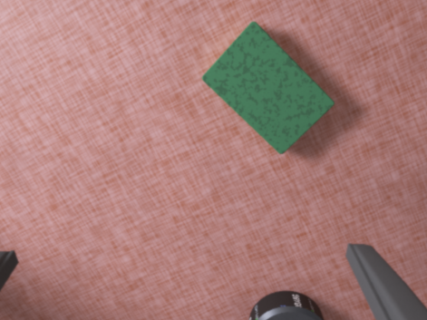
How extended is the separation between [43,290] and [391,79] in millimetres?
447

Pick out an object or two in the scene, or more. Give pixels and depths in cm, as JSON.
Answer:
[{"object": "can", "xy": [287, 316], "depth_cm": 38.1}, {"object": "sponge", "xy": [267, 88], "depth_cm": 32.9}]

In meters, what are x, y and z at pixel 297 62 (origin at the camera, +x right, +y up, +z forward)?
(0.080, 0.093, 0.346)

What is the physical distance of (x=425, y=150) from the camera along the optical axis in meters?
0.363

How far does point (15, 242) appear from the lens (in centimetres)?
41.3

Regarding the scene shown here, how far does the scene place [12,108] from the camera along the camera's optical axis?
371 millimetres

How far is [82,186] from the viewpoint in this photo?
1.281ft

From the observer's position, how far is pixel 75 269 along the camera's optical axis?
41.9cm

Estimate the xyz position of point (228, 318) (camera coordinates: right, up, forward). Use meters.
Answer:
(0.017, -0.187, 0.427)

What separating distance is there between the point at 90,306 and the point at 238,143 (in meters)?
0.266

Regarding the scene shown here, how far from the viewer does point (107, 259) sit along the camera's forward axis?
413mm

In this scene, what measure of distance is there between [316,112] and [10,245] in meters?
0.367

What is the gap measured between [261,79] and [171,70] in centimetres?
9.0

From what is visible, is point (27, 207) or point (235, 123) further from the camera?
point (27, 207)

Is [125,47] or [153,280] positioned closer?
[125,47]

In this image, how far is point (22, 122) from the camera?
1.229ft

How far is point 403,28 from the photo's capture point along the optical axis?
1.095 feet
